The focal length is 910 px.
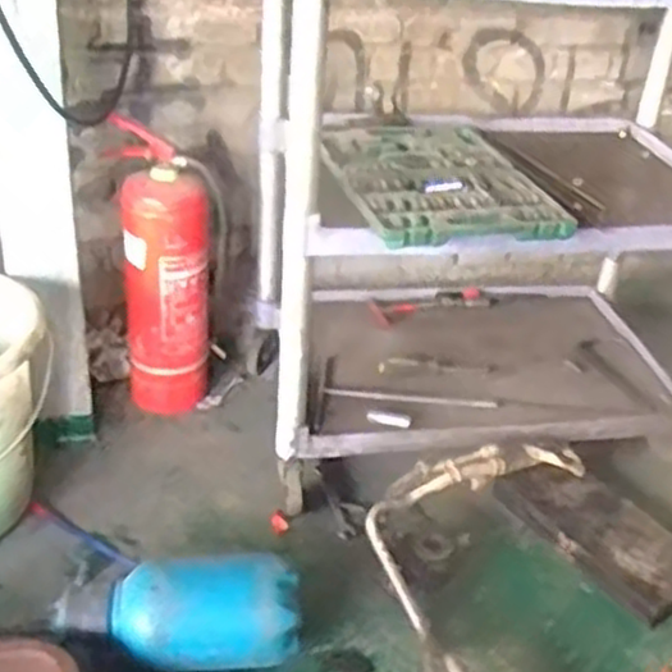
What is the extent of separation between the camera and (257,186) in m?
1.502

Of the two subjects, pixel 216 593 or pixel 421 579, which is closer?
pixel 216 593

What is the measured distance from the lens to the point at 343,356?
1.467m

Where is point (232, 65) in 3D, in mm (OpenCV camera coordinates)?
(-163, -427, 1439)

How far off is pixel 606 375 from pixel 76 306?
0.836m

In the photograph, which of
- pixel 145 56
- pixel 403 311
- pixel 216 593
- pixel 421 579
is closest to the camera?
pixel 216 593

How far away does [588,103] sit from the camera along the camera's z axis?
5.459 feet

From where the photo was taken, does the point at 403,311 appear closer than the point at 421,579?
No

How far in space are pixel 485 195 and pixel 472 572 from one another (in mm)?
519

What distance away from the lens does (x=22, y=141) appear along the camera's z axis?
1.286m

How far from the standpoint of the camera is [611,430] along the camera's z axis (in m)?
1.380

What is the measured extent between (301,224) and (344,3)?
46.4cm

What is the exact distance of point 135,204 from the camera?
1346mm

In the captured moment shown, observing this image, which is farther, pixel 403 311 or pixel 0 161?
pixel 403 311

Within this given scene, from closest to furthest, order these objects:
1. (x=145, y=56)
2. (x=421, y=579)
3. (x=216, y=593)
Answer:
1. (x=216, y=593)
2. (x=421, y=579)
3. (x=145, y=56)

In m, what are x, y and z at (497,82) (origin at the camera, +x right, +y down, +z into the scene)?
(0.289, -0.455, 1.612)

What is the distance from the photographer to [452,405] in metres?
1.405

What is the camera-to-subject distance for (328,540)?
129.7 cm

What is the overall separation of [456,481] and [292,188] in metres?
0.467

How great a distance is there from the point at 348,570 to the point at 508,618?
227mm

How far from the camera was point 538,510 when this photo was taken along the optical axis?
1315 millimetres

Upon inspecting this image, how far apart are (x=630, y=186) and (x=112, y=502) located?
93.9 centimetres

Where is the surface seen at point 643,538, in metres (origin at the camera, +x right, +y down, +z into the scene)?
(0.436, 0.287, 1.272)
